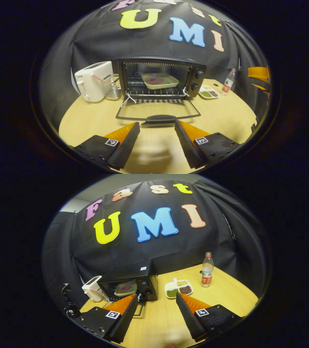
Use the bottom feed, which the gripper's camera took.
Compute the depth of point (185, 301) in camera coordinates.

10.1 cm

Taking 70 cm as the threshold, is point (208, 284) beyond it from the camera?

no

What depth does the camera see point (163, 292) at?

43.5 cm

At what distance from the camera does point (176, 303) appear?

32.0 cm

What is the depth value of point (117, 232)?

51.0 cm

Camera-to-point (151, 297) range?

37.5 cm

